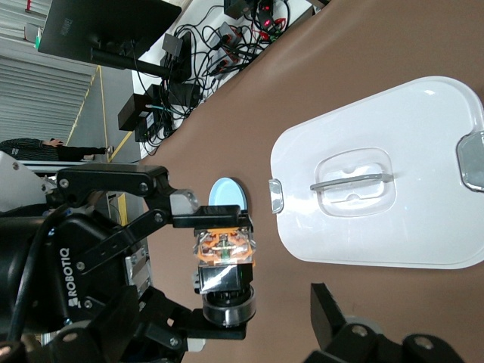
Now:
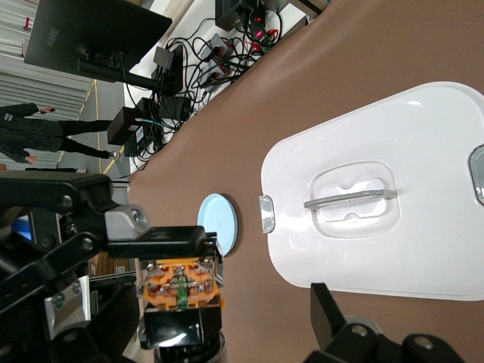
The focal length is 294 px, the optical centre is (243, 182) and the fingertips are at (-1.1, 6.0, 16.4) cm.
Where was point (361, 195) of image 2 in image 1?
[361, 178]
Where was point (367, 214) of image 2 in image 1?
[366, 195]
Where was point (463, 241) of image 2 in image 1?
[450, 218]
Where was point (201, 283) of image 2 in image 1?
[239, 246]
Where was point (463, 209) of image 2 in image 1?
[451, 191]
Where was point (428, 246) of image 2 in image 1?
[419, 222]
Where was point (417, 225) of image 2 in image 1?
[410, 205]
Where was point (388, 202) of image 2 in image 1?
[385, 184]
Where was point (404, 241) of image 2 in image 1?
[399, 219]
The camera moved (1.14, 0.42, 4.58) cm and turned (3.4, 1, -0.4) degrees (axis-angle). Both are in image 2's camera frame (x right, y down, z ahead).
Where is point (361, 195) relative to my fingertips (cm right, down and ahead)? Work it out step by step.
Same point in image 1: (361, 178)
Lens distortion: small
Without the rotation = (361, 178) rotated by (-3.4, -1, 0.4) degrees = (355, 196)
Shift in x = 355 − 361 = -6 px, too small to triangulate
Estimated depth ≈ 36.5 cm
Right of the camera = (x − centre x) × depth ÷ focal length = (361 − 243) × 36.5 ÷ 294 = 14.6 cm
Down from the camera = (y − centre y) × depth ÷ focal length = (195 − 182) × 36.5 ÷ 294 = 1.6 cm
Offset = (right, down, depth) − fingertips = (14.6, 1.6, 36.5) − (-1.1, 6.0, 16.4) = (15.7, -4.4, 20.1) cm
Would closing now pinch that exact spot? no
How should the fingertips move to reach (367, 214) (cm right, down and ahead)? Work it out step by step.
Same point in image 1: (366, 195)
Lens distortion: small
Without the rotation = (366, 195) rotated by (-3.4, -1, 0.4) degrees = (360, 213)
Shift in x = 360 − 367 = -7 px, too small to triangulate
Estimated depth ≈ 37.1 cm
Right of the camera = (x − centre x) × depth ÷ focal length = (367 − 243) × 37.1 ÷ 294 = 15.6 cm
Down from the camera = (y − centre y) × depth ÷ focal length = (214 − 182) × 37.1 ÷ 294 = 4.0 cm
Offset = (right, down, depth) − fingertips = (15.6, 4.0, 37.1) − (-1.1, 6.0, 16.4) = (16.7, -2.0, 20.7) cm
Would closing now pinch that exact spot? no
